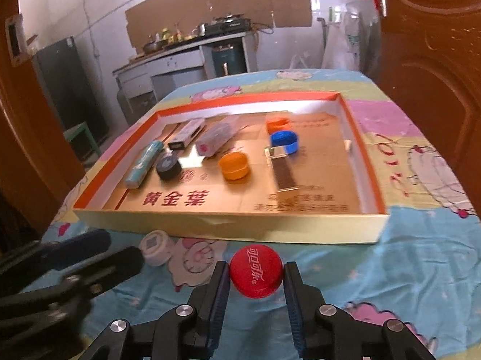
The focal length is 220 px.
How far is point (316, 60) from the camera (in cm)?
158.9
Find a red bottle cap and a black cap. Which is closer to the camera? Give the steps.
Red bottle cap: pixel (257, 266), depth ~ 11.7 cm
Black cap: pixel (168, 167), depth ~ 23.0 cm
Depths: 11.7 < 23.0
Answer: red bottle cap
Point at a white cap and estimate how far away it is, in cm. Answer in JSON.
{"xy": [154, 245], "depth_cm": 16.3}
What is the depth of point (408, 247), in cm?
14.2
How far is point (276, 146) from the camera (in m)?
0.225
